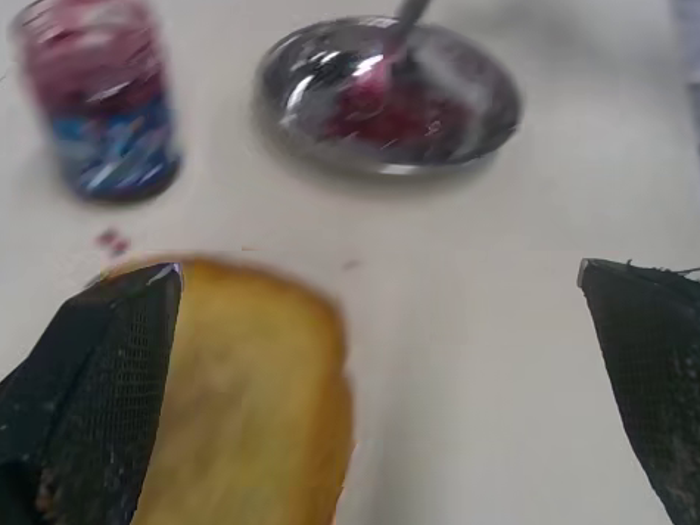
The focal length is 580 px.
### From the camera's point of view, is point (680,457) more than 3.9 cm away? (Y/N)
Y

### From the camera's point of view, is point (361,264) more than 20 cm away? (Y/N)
Y

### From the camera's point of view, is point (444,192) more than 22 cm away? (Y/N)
Y

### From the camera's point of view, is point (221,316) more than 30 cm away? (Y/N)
N

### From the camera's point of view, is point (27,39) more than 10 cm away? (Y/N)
Y

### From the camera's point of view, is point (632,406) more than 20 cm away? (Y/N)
N

